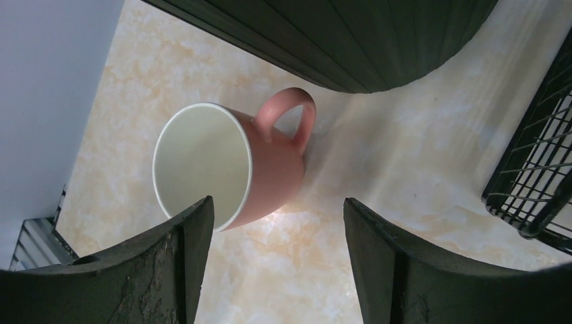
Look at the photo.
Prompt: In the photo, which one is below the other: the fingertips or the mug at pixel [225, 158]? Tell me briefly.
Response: In the photo, the fingertips are below the mug at pixel [225, 158].

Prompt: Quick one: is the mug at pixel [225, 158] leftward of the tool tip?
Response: yes

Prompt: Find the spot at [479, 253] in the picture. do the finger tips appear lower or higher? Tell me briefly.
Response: The finger tips are higher in the picture.

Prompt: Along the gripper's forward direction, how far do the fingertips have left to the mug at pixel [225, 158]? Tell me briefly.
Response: 7.9 cm or so.

